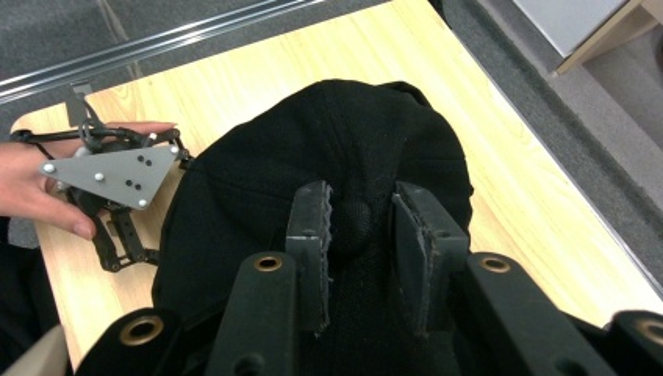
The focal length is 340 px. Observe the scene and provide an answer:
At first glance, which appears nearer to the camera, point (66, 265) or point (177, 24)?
point (66, 265)

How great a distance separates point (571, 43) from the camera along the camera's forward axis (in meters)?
1.24

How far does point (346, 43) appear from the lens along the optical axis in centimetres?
49.4

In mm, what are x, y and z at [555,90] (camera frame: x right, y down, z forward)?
(868, -376, 1302)

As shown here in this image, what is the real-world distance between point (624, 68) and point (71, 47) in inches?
82.43

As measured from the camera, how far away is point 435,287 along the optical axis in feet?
0.25

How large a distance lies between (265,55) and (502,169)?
0.35 m

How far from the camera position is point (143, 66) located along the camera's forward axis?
115.8cm

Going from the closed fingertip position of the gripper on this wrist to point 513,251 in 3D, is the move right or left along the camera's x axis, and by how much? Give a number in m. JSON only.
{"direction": "right", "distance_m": 0.210}

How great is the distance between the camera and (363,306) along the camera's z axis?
0.09 m

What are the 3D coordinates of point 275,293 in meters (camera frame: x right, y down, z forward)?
(-0.010, 0.019, 0.062)

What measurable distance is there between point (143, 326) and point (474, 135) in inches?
18.56

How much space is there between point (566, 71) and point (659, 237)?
0.68 meters

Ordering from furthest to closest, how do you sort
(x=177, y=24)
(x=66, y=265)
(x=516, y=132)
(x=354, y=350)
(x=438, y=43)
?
(x=177, y=24), (x=438, y=43), (x=516, y=132), (x=66, y=265), (x=354, y=350)

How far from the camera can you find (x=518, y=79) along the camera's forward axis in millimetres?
1303

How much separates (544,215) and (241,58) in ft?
1.47

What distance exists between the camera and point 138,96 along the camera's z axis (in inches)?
16.72

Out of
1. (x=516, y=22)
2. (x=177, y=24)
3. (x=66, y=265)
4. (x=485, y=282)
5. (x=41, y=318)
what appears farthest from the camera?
(x=516, y=22)

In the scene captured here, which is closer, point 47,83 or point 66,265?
point 66,265

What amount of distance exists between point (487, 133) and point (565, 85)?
1149mm

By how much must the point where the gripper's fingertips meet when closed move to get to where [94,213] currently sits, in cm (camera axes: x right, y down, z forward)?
(-20.7, 1.5, 17.0)

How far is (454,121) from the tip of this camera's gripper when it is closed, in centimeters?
39.9

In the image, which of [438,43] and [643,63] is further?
[643,63]

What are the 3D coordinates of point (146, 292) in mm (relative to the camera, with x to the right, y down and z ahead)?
(-188, 106, 343)

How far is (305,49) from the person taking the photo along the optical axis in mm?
481

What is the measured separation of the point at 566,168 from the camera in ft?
3.88

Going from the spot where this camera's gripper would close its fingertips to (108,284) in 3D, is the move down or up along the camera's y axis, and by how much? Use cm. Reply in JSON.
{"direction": "down", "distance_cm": 9.2}
